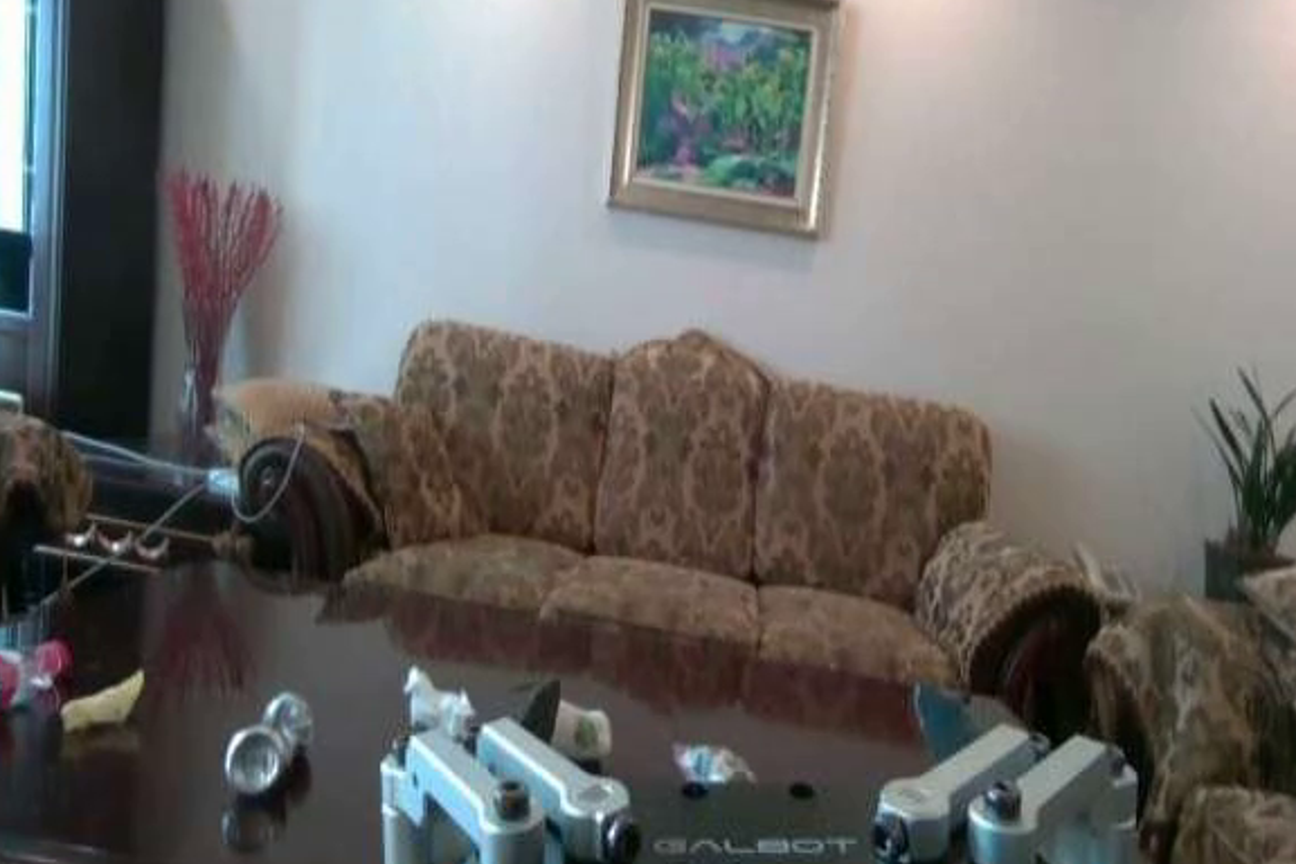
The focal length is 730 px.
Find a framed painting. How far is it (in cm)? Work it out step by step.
Location: (727, 66)
Endpoints: (620, 94), (828, 112)
Apparent size = √((828 - 620)² + (112 - 94)²) = 209 px
Actual size ≈ 77.8 cm
Depth = focal length · actual size / apparent size = 730 · 77.8 / 209 = 271.7 cm
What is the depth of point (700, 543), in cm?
243.7
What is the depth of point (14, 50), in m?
2.528
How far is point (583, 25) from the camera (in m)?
2.765
